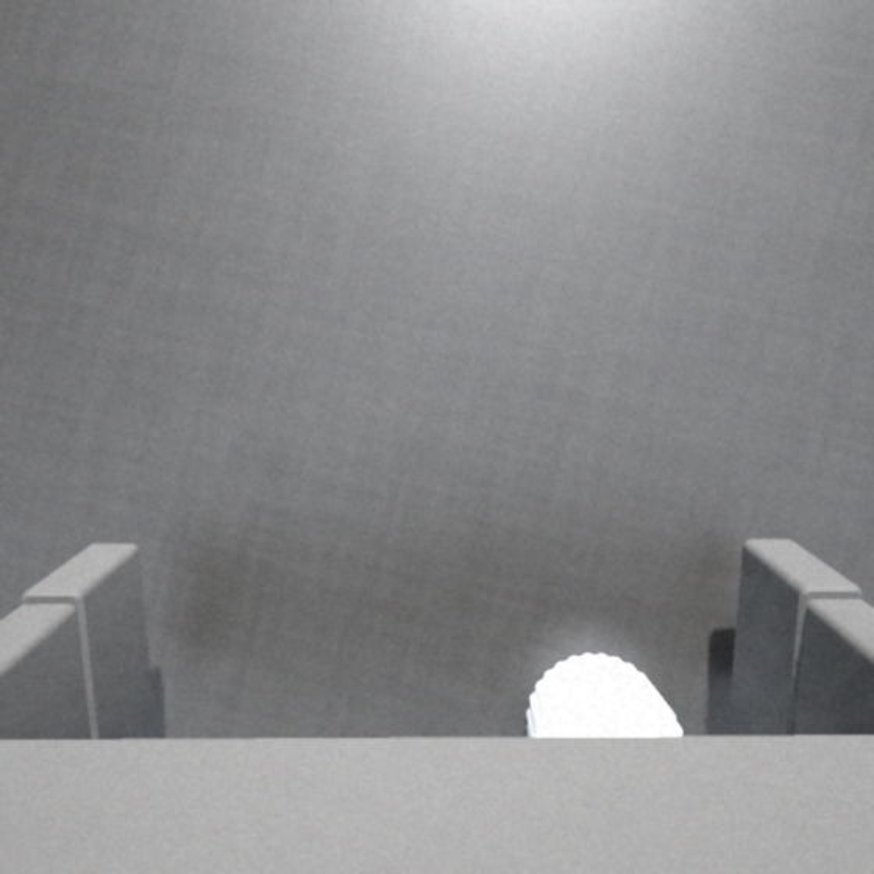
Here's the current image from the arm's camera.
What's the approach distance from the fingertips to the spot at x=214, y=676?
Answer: 0.9 centimetres.
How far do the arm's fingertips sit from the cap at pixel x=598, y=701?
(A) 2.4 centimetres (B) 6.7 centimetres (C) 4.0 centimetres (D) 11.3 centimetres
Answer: (A) 2.4 centimetres
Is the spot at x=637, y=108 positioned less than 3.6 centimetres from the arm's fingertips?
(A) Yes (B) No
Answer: (B) No
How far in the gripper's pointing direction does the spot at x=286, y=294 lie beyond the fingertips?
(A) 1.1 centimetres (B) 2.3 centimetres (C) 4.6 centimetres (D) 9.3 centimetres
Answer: (B) 2.3 centimetres
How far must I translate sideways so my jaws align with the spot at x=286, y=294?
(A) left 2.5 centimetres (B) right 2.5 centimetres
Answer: (A) left 2.5 centimetres
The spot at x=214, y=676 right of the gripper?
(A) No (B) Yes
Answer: (A) No
